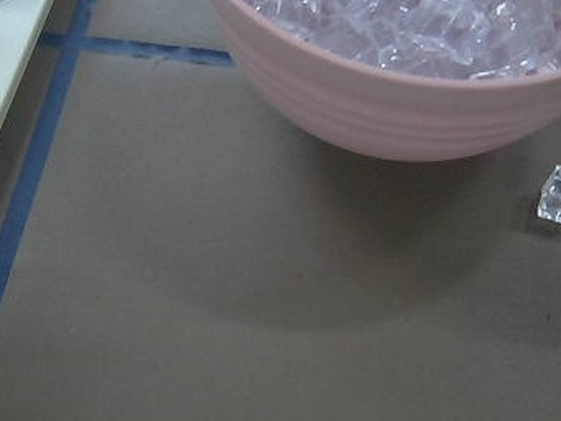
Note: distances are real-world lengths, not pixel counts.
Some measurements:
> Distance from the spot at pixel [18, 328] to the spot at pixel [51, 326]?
13 mm
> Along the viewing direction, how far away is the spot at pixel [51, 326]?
304 mm
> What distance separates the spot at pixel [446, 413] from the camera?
292 mm
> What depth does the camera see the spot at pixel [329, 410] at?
290 mm
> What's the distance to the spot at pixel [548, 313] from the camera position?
319 mm
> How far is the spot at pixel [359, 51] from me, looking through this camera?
320 mm
